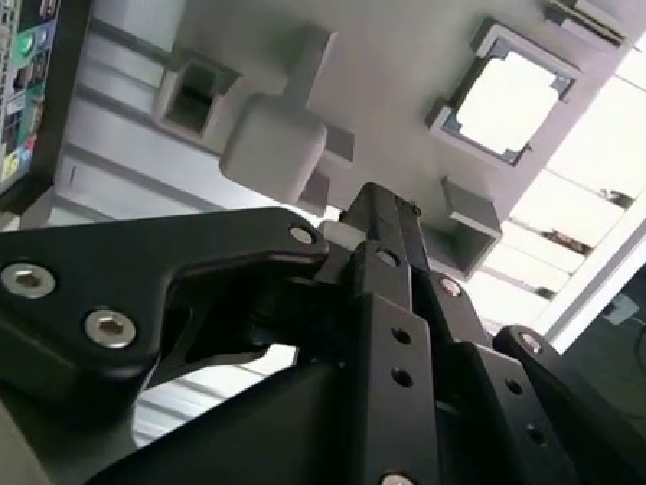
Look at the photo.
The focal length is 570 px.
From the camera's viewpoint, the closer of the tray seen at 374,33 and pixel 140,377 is pixel 140,377.
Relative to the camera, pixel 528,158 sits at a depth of 32.6 centimetres.
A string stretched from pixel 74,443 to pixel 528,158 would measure 30.7 centimetres.
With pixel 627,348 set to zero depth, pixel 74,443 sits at -137.7 centimetres.
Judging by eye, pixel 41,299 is 7.1 centimetres from the camera.
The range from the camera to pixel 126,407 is 7.1 centimetres.
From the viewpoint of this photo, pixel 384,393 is 7.7 centimetres away.
